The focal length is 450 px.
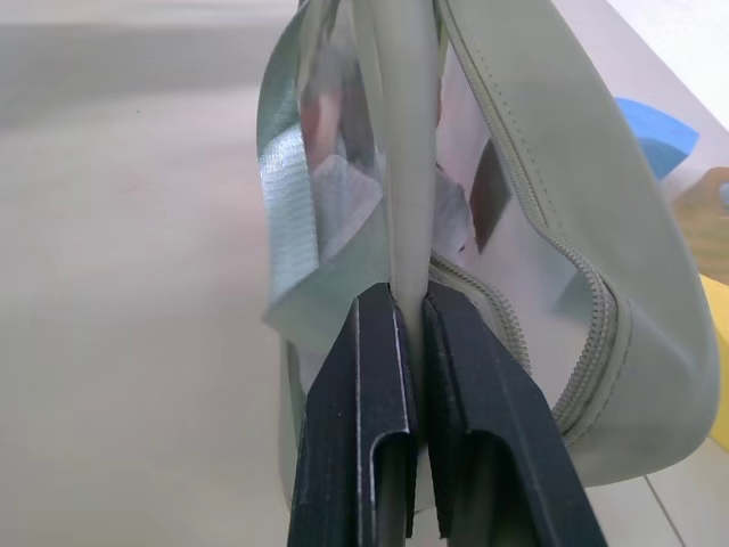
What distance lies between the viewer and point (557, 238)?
9.7 cm

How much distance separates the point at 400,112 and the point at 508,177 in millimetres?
32

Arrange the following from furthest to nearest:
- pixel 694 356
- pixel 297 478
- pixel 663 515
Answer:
pixel 663 515 → pixel 694 356 → pixel 297 478

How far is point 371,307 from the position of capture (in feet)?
0.25

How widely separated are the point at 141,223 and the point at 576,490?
245 millimetres

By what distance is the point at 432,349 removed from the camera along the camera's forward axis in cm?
7.3

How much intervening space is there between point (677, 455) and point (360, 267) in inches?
2.95

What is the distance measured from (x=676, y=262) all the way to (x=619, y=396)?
39 millimetres

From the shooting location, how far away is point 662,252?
0.325 feet

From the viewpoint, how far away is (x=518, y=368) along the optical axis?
65mm

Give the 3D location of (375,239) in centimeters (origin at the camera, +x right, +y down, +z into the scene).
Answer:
(0.4, -0.7, 9.7)

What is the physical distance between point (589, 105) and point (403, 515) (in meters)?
0.11

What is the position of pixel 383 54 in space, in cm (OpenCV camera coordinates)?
(0.5, -4.6, 9.3)

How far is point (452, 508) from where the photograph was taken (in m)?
0.06

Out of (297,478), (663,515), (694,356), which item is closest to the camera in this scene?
(297,478)

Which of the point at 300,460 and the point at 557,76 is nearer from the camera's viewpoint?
the point at 300,460

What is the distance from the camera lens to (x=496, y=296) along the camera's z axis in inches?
3.60

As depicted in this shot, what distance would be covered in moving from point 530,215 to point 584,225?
0.01 meters

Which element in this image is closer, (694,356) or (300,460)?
(300,460)

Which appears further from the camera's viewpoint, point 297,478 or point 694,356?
point 694,356

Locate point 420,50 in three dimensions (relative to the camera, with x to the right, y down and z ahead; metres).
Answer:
(0.014, -0.049, 0.097)

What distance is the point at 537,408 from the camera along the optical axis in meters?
0.06

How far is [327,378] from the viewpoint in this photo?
2.61 inches
